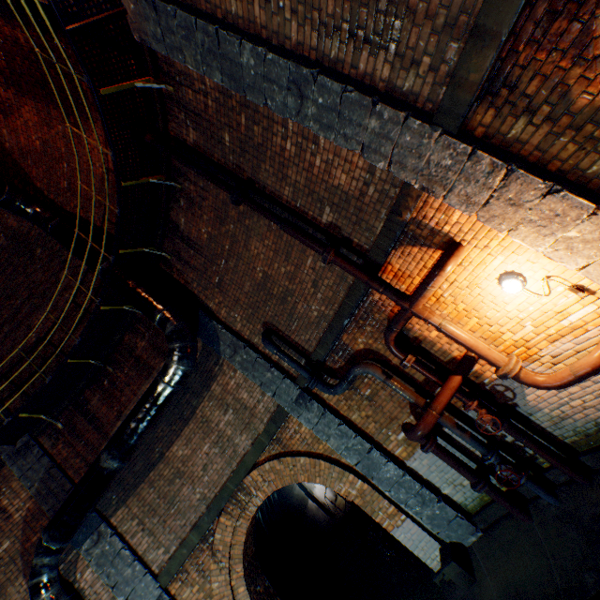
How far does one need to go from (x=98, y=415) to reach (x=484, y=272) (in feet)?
31.4

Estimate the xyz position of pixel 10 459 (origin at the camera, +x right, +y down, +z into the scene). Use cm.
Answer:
(-724, 400, 751)

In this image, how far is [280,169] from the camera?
4.92 m

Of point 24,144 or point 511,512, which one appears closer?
point 511,512

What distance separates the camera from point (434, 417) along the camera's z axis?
4.57 metres

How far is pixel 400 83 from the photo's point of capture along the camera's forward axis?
10.1 ft

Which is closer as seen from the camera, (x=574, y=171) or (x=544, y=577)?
(x=574, y=171)

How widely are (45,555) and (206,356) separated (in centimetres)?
500

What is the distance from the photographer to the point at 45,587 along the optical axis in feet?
20.1

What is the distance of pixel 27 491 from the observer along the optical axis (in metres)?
7.38

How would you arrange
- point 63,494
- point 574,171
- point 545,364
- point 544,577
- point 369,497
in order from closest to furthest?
point 574,171, point 545,364, point 544,577, point 369,497, point 63,494

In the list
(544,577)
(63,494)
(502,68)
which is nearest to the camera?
(502,68)

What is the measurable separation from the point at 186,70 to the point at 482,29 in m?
4.39

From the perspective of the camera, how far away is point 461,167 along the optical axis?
310 centimetres

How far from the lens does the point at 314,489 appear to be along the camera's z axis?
589 inches

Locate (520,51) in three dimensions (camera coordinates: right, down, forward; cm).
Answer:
(173, -195, 235)

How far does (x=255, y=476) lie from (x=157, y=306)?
459 cm

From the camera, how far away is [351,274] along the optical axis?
15.6 ft

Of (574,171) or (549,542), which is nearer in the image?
(574,171)

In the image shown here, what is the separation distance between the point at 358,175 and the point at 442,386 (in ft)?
11.3

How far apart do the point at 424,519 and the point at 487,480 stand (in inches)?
68.0

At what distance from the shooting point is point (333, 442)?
6.49 m

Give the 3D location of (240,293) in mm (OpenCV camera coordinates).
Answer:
(-1378, -141, 6945)
